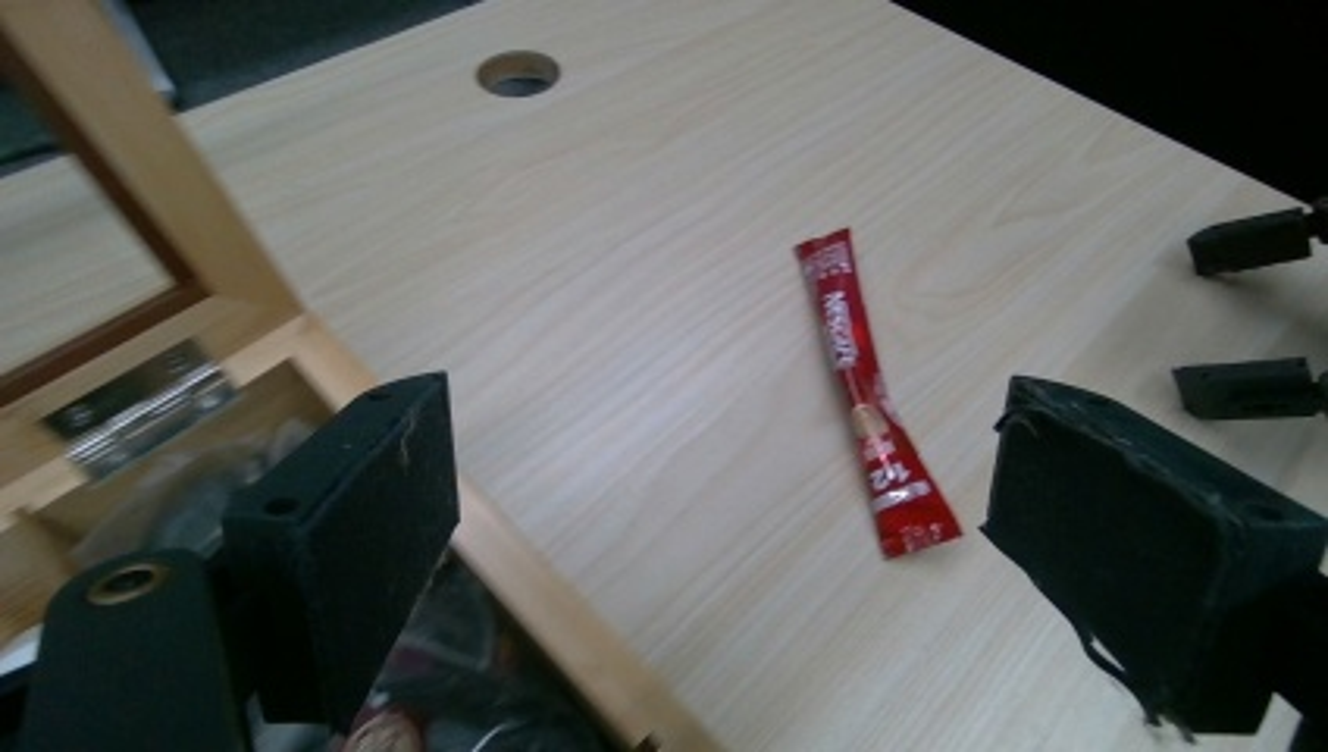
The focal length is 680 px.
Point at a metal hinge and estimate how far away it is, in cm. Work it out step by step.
Location: (136, 412)
Edges: (123, 377), (160, 443)
Span in the image = √((160 − 123)² + (443 − 377)²) = 76 px
Physical span ≈ 2.0 cm
Depth = focal length × physical span ÷ span in the image = 680 × 2.0 ÷ 76 = 17.9 cm
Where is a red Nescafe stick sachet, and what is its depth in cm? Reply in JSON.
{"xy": [909, 509], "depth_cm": 24.2}
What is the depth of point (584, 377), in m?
0.280
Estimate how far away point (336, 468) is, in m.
0.072
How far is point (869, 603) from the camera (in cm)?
23.0
